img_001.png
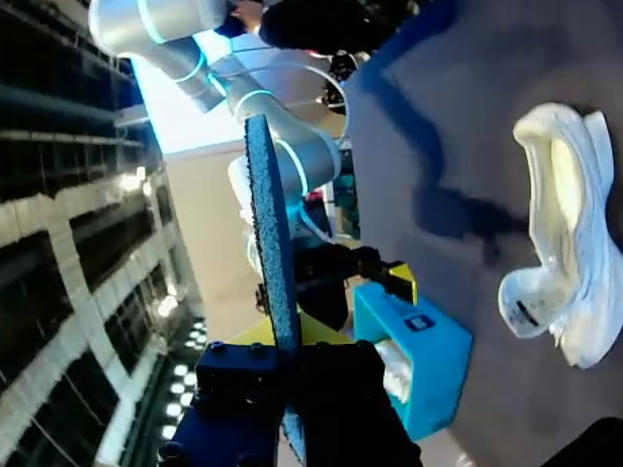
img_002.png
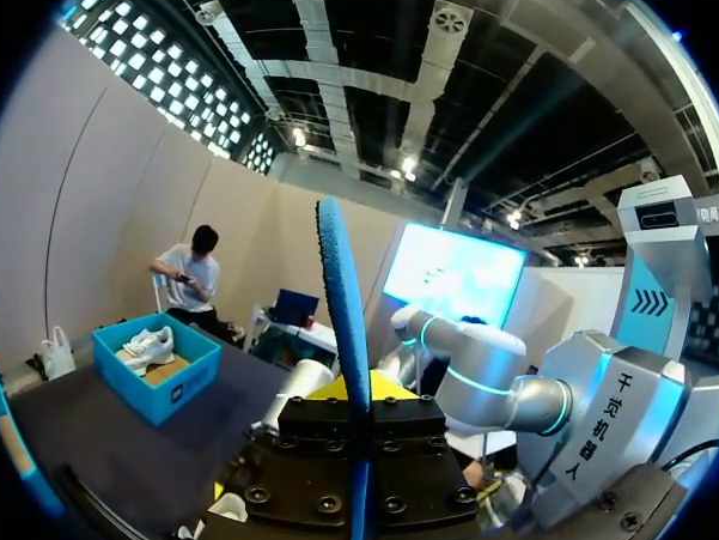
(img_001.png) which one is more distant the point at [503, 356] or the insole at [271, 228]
The point at [503, 356]
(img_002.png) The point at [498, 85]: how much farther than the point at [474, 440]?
1.6 metres
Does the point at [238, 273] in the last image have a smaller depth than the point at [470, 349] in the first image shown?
No
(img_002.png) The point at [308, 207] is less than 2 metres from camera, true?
No
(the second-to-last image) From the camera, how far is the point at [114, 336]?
4.1 metres
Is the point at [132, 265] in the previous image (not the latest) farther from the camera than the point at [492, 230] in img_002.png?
No
